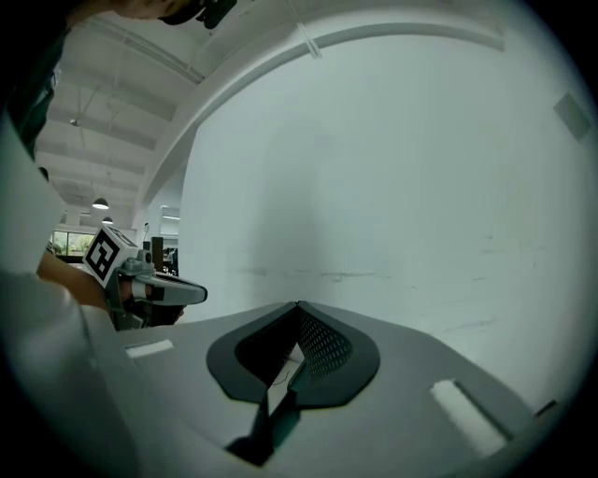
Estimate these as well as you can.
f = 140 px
farther of the point at 419,206 and the point at 268,146:
The point at 268,146.
depth at the point at 241,225:
48.5 centimetres.
the point at 391,127 observed depth:
28.3 centimetres.
the point at 393,271 depth value:
27.4 centimetres.
sensor-to-point at 427,288 distance:
23.6 centimetres.
